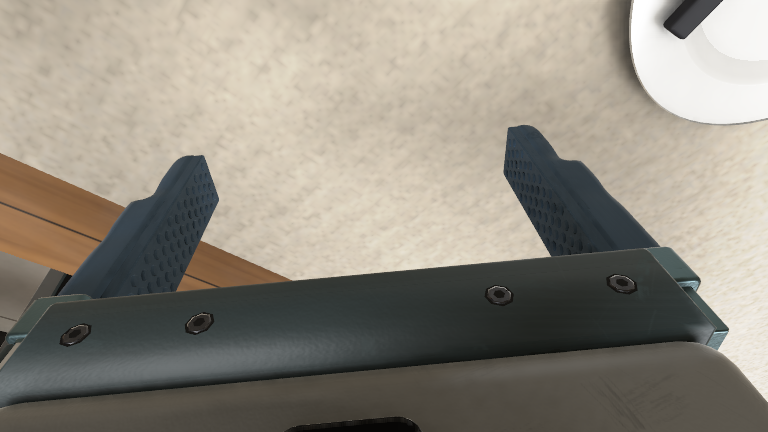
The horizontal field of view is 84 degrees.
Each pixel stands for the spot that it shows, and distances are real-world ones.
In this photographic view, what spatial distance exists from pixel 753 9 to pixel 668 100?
5.3 cm

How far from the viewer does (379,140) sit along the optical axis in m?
0.255

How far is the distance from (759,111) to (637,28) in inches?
4.20

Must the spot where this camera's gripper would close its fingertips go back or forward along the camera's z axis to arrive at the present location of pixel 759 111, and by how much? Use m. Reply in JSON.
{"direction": "forward", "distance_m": 0.086}

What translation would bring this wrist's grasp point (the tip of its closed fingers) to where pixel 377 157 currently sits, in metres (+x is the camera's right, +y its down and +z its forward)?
(0.005, -0.016, 0.101)

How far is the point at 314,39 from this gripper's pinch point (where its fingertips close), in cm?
8.8

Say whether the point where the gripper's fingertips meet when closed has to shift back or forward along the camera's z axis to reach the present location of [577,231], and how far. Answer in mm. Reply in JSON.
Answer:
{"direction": "back", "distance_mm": 54}

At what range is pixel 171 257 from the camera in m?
0.124

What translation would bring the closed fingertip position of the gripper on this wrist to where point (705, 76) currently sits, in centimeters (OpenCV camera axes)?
(18.3, -5.5, 6.8)

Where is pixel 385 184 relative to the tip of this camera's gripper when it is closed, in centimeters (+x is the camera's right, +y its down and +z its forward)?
(1.0, -0.1, 11.6)

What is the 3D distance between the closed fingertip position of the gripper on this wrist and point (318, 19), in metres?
0.089

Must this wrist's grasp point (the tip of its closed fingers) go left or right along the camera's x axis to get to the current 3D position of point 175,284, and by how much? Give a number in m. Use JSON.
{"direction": "left", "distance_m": 0.051}

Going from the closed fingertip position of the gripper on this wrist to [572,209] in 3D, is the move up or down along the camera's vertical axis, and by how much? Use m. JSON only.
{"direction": "down", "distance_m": 0.018}

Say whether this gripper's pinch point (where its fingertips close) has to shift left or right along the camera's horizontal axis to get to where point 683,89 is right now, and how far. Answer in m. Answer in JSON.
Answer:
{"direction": "right", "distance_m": 0.174}

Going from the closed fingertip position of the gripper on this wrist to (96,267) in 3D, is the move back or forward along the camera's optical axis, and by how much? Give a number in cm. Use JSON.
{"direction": "back", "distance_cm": 5.7}

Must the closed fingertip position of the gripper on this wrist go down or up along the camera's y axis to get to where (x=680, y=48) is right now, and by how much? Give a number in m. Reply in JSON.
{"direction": "up", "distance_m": 0.066}

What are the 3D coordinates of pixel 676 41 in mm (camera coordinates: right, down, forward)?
(147, -88, 216)

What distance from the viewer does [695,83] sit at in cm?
23.3

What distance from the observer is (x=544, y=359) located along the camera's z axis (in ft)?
0.201

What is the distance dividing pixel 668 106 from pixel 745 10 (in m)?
0.053
